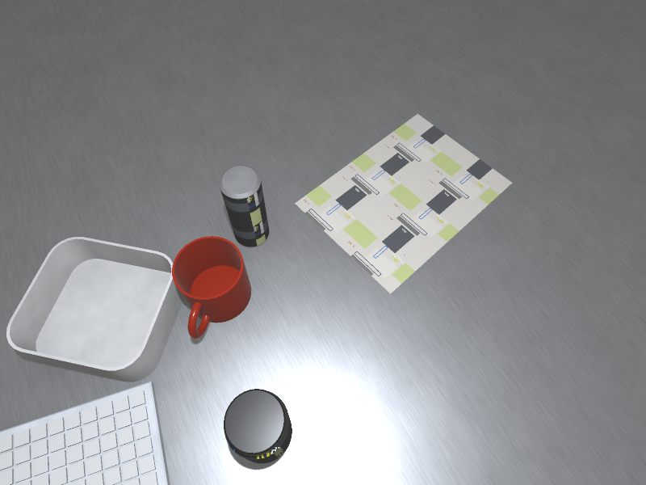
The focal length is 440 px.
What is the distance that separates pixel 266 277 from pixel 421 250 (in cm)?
23.7

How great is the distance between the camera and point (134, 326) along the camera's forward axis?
60.1cm

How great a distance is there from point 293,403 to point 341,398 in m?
0.062

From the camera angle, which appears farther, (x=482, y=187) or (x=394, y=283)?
(x=482, y=187)

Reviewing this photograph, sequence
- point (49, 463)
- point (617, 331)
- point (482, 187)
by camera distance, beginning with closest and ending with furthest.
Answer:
point (49, 463), point (617, 331), point (482, 187)

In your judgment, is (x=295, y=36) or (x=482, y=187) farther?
(x=295, y=36)

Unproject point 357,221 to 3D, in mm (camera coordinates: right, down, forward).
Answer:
(54, -34, 694)

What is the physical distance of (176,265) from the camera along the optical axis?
562 mm

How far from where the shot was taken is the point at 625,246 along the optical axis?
68.2 cm

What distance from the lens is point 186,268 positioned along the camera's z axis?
59.6cm

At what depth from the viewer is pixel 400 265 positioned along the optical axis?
2.157 ft

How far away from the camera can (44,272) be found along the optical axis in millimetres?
582

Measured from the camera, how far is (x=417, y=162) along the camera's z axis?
75.5cm

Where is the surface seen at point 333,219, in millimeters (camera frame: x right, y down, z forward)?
(17, -36, 695)

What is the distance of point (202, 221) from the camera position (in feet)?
2.259

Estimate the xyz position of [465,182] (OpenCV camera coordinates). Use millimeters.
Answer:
(237, -100, 736)

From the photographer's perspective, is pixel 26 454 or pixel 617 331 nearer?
pixel 26 454

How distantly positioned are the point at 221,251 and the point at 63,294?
23.3 centimetres

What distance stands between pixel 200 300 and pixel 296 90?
0.475 meters

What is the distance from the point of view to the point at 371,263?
0.658 m

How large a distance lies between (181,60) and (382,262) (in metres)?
0.573

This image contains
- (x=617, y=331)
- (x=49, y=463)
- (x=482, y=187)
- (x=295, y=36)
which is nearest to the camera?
(x=49, y=463)

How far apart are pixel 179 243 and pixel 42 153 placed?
1.017ft
